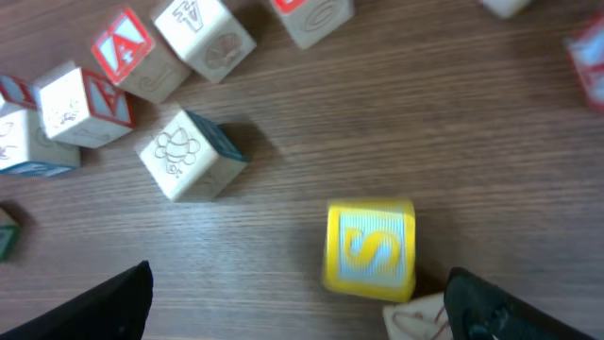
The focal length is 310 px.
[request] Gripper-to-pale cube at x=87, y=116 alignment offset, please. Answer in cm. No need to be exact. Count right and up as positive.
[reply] -11, +3
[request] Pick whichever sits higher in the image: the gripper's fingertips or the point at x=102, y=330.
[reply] the gripper's fingertips
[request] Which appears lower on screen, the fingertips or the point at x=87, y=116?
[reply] the fingertips
